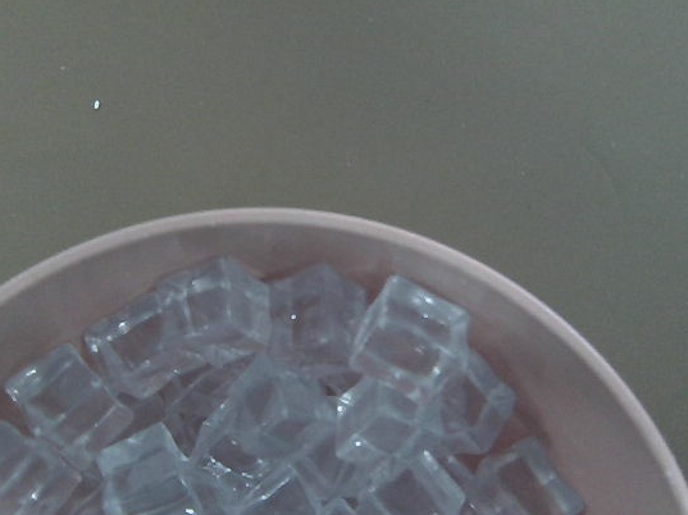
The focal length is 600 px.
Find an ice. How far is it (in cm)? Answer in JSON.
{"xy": [71, 410], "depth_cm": 15.7}
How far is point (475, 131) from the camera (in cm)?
23.3
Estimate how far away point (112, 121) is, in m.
0.229
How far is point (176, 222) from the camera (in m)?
0.129
